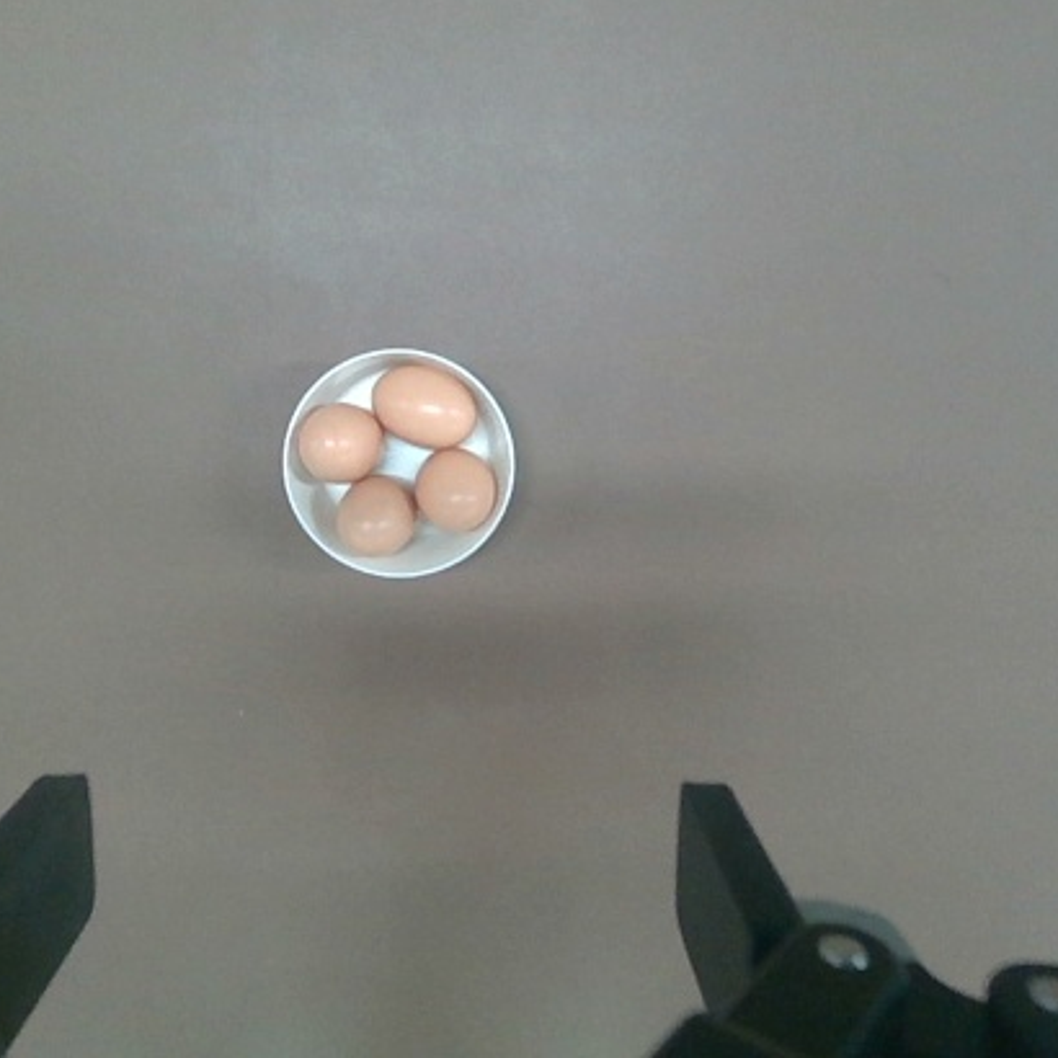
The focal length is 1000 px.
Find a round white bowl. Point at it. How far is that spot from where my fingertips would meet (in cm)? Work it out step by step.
Where the fingertips would meet: pixel (394, 806), depth ≈ 16.4 cm
Round white bowl: pixel (295, 478), depth ≈ 52.1 cm
Ahead = object depth − fingertip depth = 52.1 − 16.4 = 35.7 cm
Right of the fingertips ≈ -7.5 cm
Down from the fingertips ≈ -4.1 cm
Straight-line distance = √(ahead² + right² + down²) = √(35.7² + (-7.5)² + (-4.1)²) = 36.7 cm
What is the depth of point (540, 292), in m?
0.549
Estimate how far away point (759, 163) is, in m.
0.538
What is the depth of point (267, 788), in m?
0.589
